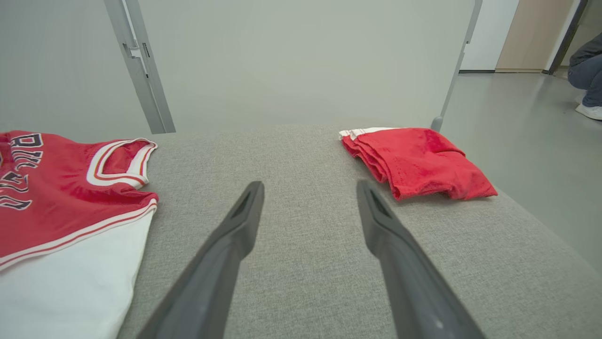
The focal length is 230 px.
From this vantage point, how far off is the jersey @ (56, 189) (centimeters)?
The camera is 26.3 cm from the jersey @ (56, 189).
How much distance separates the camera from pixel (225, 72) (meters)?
Roughly 0.682 m from the viewpoint.
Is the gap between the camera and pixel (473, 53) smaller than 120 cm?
no
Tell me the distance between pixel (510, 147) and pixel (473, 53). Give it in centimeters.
I get 199.1 cm.
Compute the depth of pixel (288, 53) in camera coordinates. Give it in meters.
The camera is 0.687 m from pixel (288, 53).
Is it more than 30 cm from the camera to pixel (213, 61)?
yes
